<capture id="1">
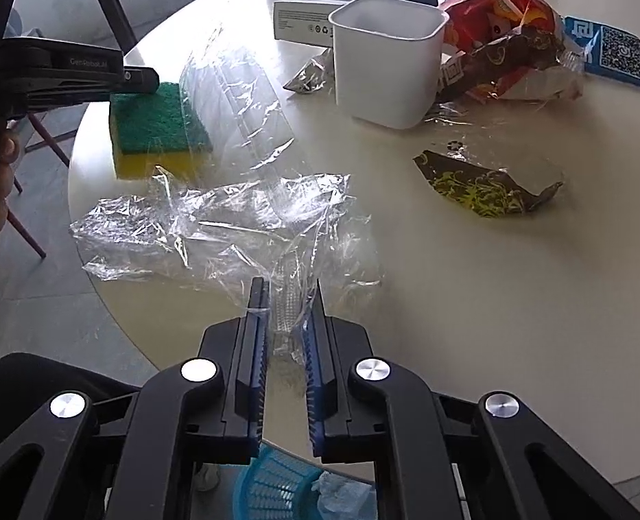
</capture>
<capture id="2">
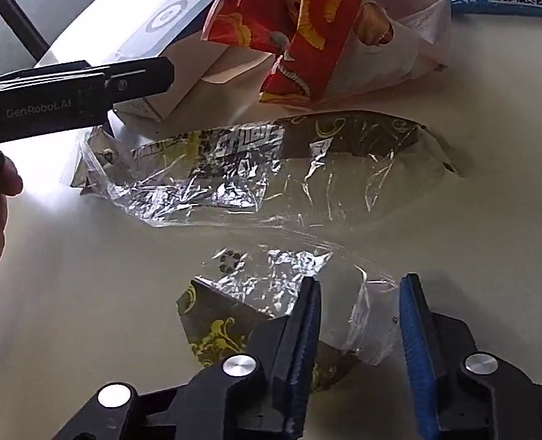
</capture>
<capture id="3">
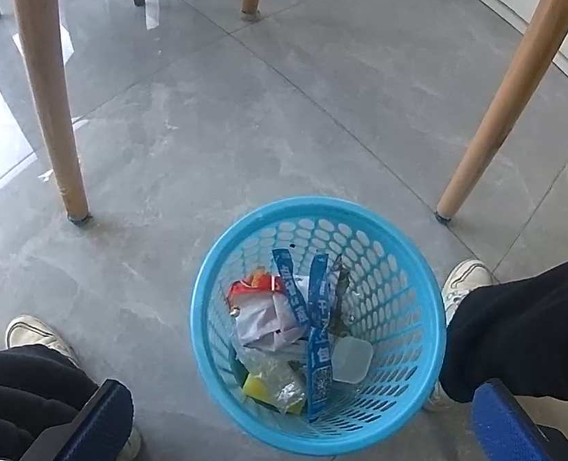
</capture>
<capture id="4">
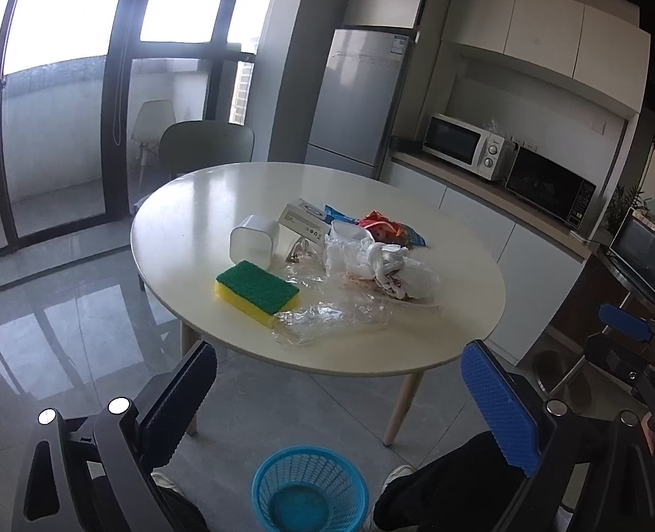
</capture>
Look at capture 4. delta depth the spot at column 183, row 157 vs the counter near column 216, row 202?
approx. 609 mm

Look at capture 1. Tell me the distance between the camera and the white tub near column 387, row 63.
approx. 206 mm

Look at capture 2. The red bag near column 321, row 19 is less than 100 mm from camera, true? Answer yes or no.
no

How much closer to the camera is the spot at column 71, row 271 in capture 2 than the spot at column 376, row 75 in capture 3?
646 mm

